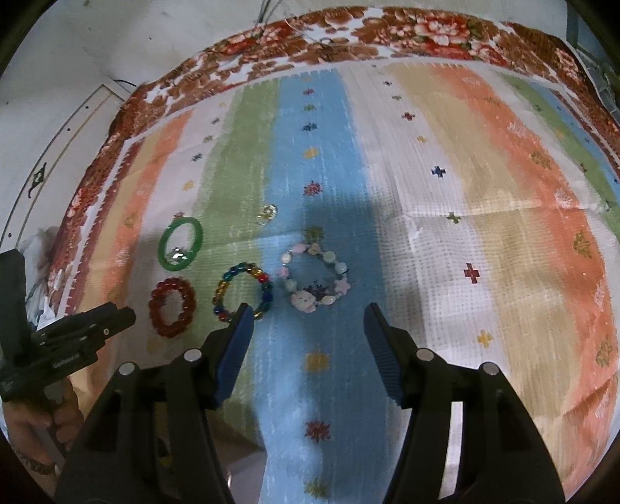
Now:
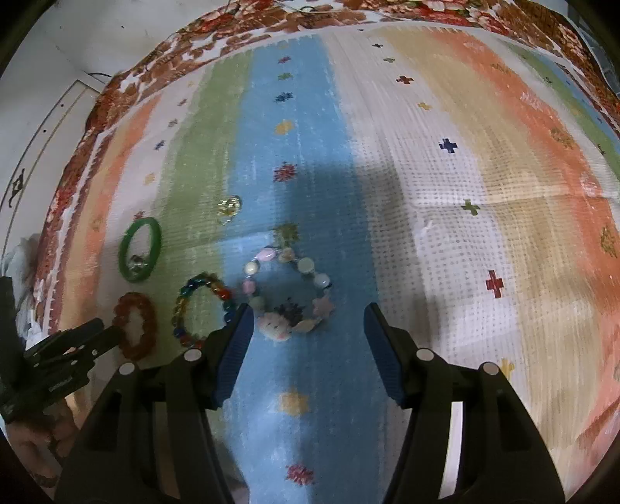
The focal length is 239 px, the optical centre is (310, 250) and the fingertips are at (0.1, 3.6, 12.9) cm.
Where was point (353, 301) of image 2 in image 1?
[364, 282]
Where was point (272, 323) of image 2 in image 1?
[303, 298]
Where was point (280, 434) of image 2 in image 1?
[303, 390]
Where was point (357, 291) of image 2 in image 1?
[367, 275]
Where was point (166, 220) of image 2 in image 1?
[207, 220]
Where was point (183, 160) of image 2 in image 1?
[222, 172]
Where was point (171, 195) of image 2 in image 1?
[210, 200]
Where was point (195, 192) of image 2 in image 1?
[234, 200]
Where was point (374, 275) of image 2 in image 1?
[380, 264]
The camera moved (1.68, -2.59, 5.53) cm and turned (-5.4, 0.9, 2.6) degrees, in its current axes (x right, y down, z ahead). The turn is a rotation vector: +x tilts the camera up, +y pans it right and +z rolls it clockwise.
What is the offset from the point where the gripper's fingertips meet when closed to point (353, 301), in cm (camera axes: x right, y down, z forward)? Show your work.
In image 1: (364, 282)
Lens distortion: small
Without the rotation = (364, 282) rotated by (5.4, -0.9, -2.6) degrees = (361, 257)
Disparity in y = 257 - 301 = -44 px
Pixels from centre = 257 - 250 = 7 px
Depth = (focal length × move down - pixels from centre × move ahead) / disparity = (239 × (-2.59) - 7 × 5.53) / (-44) = (-619.01 - 38.71) / (-44) = -657.72 / (-44) = 14.9 cm
Right of the camera = (x - centre x) × depth / focal length = (353 - 310) × 14.9 / 239 = 2.7 cm
Down from the camera = (y - centre y) × depth / focal length = (301 - 250) × 14.9 / 239 = 3.2 cm
From the fingertips = (right, down, depth) - fingertips = (2.7, 3.2, 14.9) - (0.1, 3.6, 12.9) = (2.6, -0.4, 2.0) cm
Between the fingers? no
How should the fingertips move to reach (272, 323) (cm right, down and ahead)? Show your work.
In image 1: (303, 298)
Lens distortion: small
Without the rotation = (303, 298) rotated by (5.4, -0.9, -2.6) degrees = (301, 275)
Disparity in y = 275 - 323 = -48 px
Pixels from centre = 275 - 250 = 25 px
Depth = (focal length × move down - pixels from centre × move ahead) / disparity = (239 × (-2.59) - 25 × 5.53) / (-48) = (-619.01 - 138.25) / (-48) = -757.26 / (-48) = 15.8 cm
Right of the camera ≈ -2.6 cm
Down from the camera ≈ 5.0 cm
From the fingertips = (right, down, depth) - fingertips = (-2.6, 5.0, 15.8) - (0.1, 3.6, 12.9) = (-2.7, 1.4, 2.9) cm
Between the fingers? no
